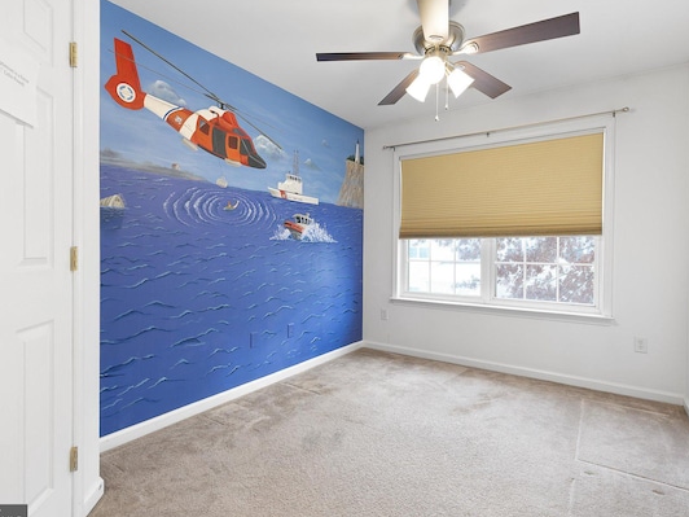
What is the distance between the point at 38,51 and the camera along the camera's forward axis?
1428 mm

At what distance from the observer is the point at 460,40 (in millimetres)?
2383

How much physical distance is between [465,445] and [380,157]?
3205 millimetres

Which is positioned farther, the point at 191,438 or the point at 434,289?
the point at 434,289

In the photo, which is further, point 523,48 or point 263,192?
point 263,192

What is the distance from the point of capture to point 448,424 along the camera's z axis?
2.60 meters

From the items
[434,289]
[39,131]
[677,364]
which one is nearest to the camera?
[39,131]

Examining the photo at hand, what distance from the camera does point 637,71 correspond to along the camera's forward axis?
3.01 meters

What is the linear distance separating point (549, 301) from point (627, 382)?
882 mm

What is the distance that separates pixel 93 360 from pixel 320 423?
1.47 m

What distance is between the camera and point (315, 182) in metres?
3.84

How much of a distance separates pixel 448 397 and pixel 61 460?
2.54 meters

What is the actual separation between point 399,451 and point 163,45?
3048 millimetres

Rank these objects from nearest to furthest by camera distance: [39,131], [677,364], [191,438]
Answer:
[39,131] → [191,438] → [677,364]

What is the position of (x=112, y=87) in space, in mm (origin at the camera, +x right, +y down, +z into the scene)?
(-1410, -1039, 2299)

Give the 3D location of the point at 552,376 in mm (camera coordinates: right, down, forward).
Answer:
(1928, 1090, 3424)

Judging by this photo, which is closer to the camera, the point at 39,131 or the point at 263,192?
the point at 39,131

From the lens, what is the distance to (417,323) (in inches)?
166

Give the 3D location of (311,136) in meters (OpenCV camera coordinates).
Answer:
(-0.33, -1.23, 3.78)

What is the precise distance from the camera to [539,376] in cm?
348

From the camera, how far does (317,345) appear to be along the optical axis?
3915 millimetres

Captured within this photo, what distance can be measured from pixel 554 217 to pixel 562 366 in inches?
53.9

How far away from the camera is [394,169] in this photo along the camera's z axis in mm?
4344
